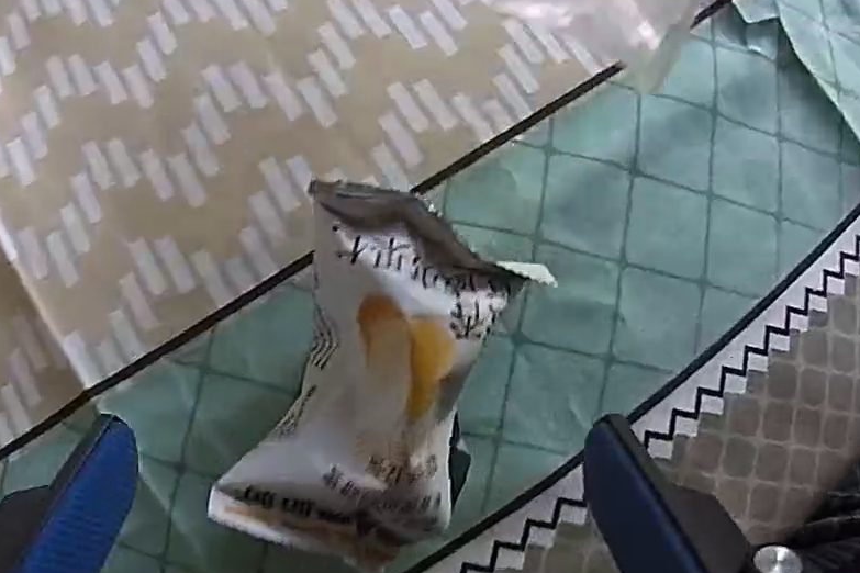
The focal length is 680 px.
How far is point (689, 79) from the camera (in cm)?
18.9
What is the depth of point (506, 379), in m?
0.171
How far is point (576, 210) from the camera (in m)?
0.181
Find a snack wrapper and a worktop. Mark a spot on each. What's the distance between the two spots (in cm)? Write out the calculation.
Snack wrapper: pixel (382, 379), depth ≈ 13.8 cm
Worktop: pixel (36, 82), depth ≈ 19.2 cm
Offset in the image plane ≈ 13.3 cm
Depth offset = 19.2 − 13.8 = 5.4 cm
Total distance = √(offset in the image plane² + depth offset²) = √(13.3² + 5.4²) = 14.4 cm
